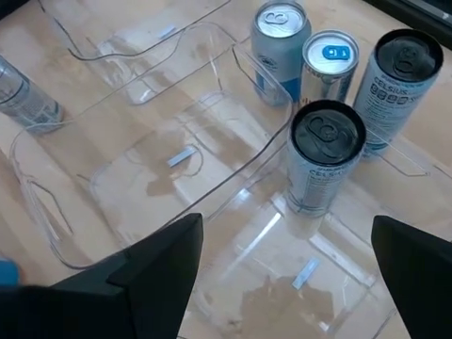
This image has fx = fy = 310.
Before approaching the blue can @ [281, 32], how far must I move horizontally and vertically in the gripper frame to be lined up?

right: 1.0 centimetres, up: 7.9 centimetres

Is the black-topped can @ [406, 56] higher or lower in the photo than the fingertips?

higher

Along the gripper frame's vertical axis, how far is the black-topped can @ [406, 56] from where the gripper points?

up: 5.6 centimetres

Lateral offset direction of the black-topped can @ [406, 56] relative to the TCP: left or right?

right

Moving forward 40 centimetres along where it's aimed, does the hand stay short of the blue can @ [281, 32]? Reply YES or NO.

NO

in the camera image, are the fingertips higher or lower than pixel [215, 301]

higher

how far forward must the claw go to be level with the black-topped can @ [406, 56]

16.7 centimetres

